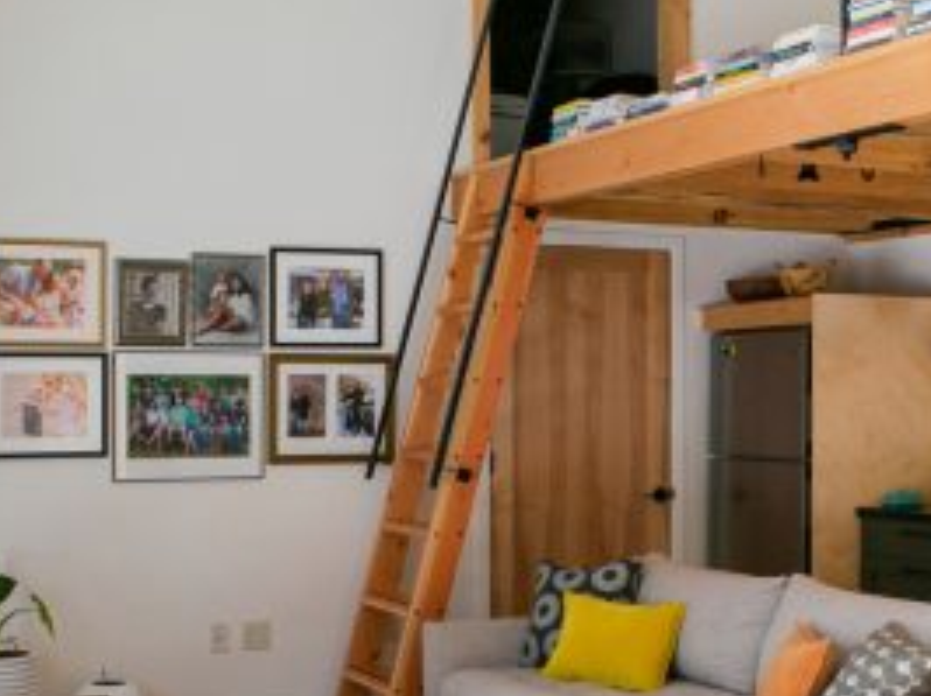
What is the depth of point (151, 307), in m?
6.398
